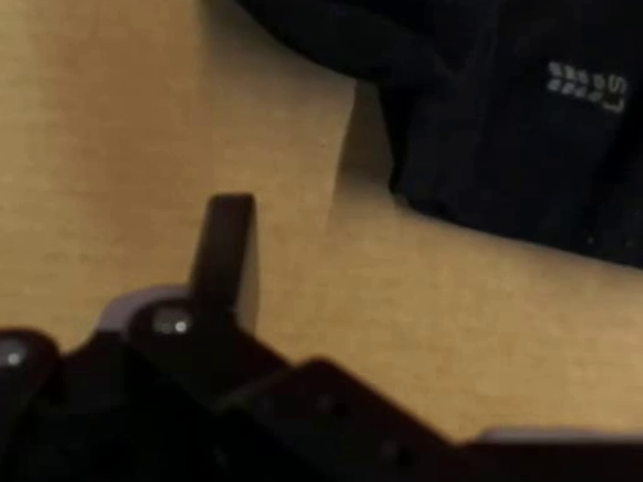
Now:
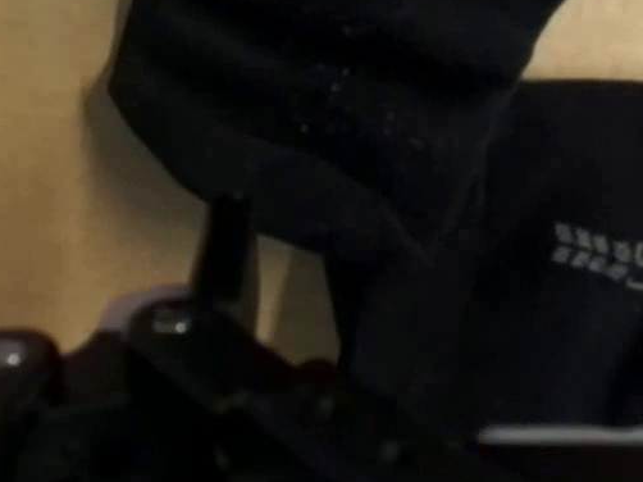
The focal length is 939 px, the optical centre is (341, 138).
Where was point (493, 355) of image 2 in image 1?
[506, 162]
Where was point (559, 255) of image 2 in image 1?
[552, 85]
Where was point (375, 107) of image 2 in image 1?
out of view
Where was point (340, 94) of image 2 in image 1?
out of view
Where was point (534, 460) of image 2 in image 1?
on the gripper
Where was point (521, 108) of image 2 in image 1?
out of view
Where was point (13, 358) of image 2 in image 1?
on the gripper
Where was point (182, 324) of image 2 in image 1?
on the gripper
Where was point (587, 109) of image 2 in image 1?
out of view
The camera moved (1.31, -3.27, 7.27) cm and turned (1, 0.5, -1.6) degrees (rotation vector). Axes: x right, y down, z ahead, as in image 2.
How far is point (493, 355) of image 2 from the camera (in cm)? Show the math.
Match in image 1: (506, 162)
Lens distortion: small
With the camera's turn undone = (506, 162) rotated by (-1, -0.5, 1.6) degrees = (497, 183)
Parallax in y = 183 - 355 = -172 px
Pixels from centre = 183 - 138 = 45 px
Depth = (focal length * move down - pixels from centre * move ahead) / parallax = (939 * (-3.27) - 45 * 7.27) / (-172) = (-3070.53 - 327.15) / (-172) = -3397.68 / (-172) = 19.8 cm
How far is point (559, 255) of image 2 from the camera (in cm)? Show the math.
Match in image 1: (552, 85)
Lens distortion: small
With the camera's turn undone = (552, 85) rotated by (-1, -0.5, 1.6) degrees = (544, 107)
Parallax in y = 107 - 255 = -148 px
Pixels from centre = 107 - 138 = -31 px
Depth = (focal length * move down - pixels from centre * move ahead) / parallax = (939 * (-3.27) - (-31) * 7.27) / (-148) = (-3070.53 - (-225.37)) / (-148) = -2845.16 / (-148) = 19.2 cm
